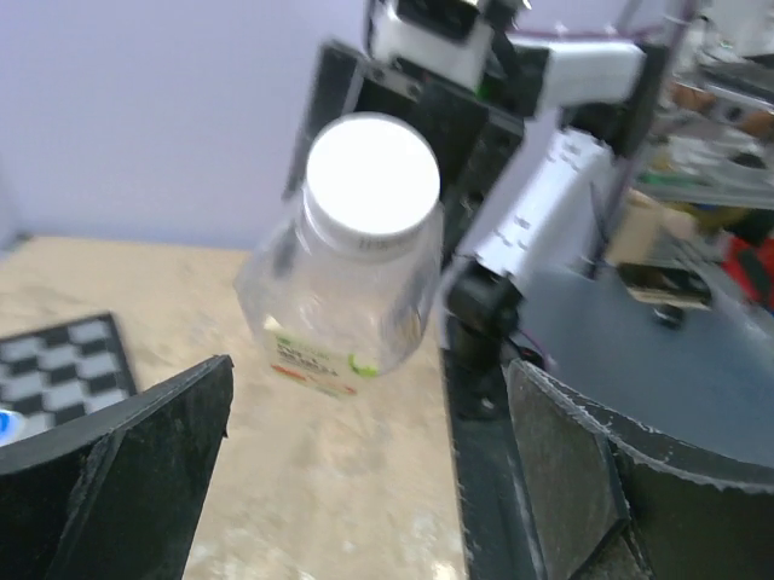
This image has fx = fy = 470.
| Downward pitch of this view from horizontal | 35° |
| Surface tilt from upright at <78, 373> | 89° |
